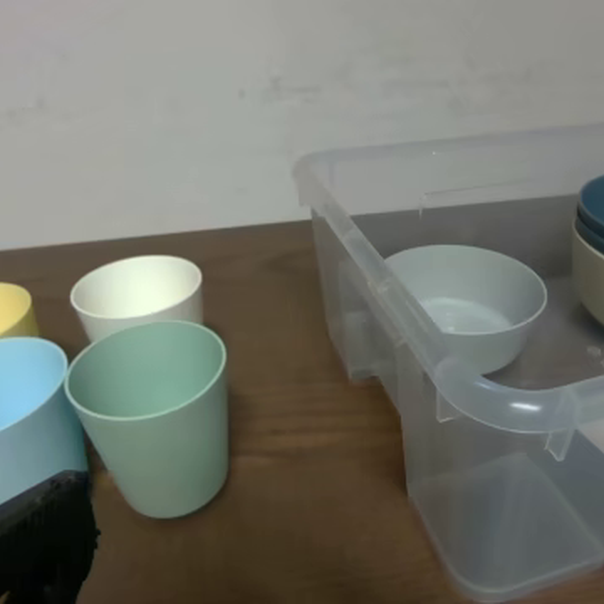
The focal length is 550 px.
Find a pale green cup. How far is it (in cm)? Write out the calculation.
Position in the image: (146, 385)
Opposite edges: (144, 324), (150, 516)
Apparent span = sqrt((150 - 144)^2 + (516 - 324)^2) = 192 px
True span ≈ 10.1 cm
Distance = focal length * true span / apparent span = 550 * 10.1 / 192 = 28.9 cm
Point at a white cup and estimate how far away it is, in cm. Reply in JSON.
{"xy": [143, 291], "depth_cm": 36.5}
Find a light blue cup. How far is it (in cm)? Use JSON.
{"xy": [15, 433], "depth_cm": 23.9}
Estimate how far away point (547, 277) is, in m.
0.47
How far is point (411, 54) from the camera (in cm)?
54.3
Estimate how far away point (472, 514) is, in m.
0.21
